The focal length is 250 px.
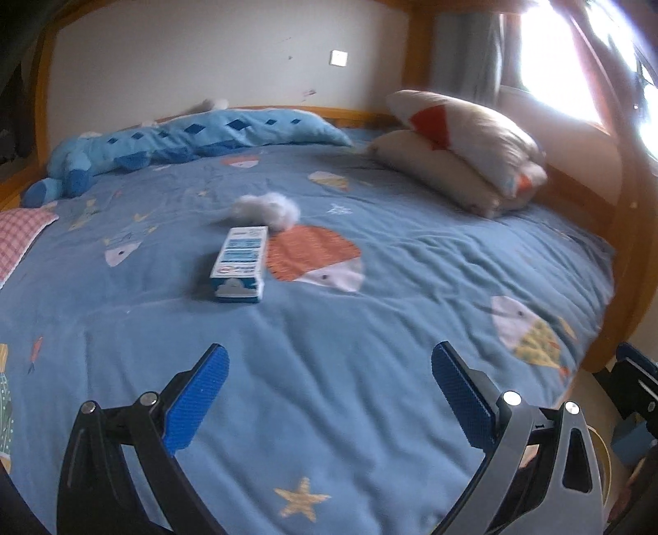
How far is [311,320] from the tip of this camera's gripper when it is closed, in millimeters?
125

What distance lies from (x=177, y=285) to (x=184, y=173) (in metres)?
0.577

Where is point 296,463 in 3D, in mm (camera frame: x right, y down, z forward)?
(-25, 138, 147)

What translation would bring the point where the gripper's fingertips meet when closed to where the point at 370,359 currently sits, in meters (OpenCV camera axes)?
(0.037, 0.043, 0.093)

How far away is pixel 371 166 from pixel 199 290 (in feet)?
2.500

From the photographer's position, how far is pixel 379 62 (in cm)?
103.8

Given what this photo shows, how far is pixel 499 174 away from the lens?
50.9cm

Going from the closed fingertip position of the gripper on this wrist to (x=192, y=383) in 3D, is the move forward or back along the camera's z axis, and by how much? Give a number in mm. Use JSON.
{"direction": "back", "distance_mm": 56}

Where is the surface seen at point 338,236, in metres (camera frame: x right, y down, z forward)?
(0.012, -0.061, 0.397)

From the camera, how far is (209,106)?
0.799 metres

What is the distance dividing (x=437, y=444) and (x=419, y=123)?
81.9 centimetres

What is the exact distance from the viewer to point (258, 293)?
0.858ft

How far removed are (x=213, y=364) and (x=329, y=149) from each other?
1039mm

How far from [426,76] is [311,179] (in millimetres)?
1115

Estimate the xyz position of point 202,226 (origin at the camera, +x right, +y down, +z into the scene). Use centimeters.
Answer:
(-22.8, -8.6, 40.2)

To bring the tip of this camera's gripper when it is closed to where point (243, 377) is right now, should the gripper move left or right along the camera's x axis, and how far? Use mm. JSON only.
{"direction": "left", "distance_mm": 75}

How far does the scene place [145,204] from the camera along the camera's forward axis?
1.587 feet

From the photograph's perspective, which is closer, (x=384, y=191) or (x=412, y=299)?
(x=412, y=299)

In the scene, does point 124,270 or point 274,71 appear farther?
point 274,71

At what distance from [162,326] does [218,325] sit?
67 millimetres

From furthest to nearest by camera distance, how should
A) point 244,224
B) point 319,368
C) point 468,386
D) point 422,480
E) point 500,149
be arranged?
point 500,149, point 244,224, point 319,368, point 422,480, point 468,386

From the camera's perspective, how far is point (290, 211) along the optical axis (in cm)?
39.2

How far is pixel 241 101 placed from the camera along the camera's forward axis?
3.021 feet

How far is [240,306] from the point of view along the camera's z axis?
0.261 m

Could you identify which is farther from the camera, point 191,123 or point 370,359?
point 191,123

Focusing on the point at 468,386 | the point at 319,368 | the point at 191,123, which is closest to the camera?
the point at 468,386

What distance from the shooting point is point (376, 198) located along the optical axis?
573 millimetres
